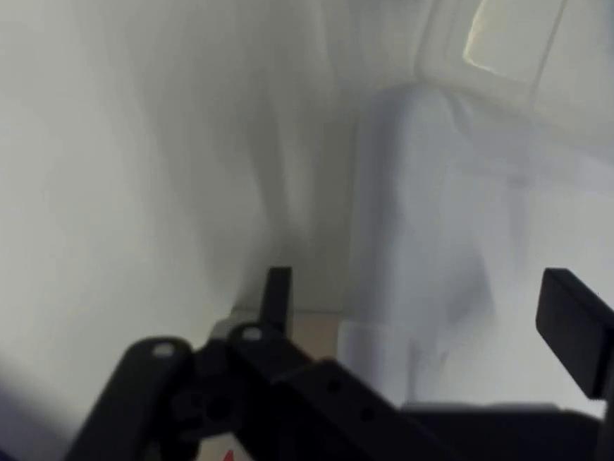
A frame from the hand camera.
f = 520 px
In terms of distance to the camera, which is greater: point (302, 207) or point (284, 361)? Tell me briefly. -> Point (302, 207) is further away.
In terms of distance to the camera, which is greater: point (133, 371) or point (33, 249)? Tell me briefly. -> Point (33, 249) is further away.
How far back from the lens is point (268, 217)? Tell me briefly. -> Estimated at 7.9 in.
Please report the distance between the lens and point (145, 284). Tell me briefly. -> Approximately 7.5 in.
